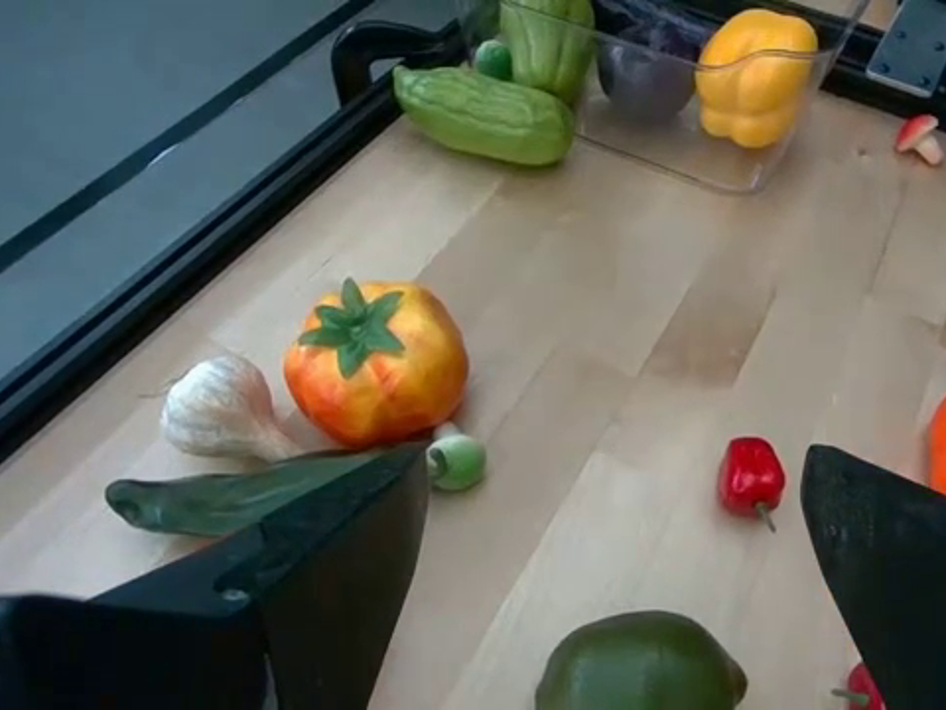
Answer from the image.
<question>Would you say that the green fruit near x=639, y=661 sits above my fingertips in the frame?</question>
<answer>no</answer>
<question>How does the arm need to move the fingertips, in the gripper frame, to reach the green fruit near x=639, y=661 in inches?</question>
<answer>0.6 inches right, then 4.7 inches down, then 3.1 inches forward</answer>
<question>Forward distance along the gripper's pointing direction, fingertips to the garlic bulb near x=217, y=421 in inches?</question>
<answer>~6.2 inches</answer>
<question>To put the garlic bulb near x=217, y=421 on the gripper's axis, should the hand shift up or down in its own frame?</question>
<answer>down</answer>
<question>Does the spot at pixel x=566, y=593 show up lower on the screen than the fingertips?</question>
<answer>yes</answer>
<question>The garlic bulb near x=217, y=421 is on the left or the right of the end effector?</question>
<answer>left</answer>
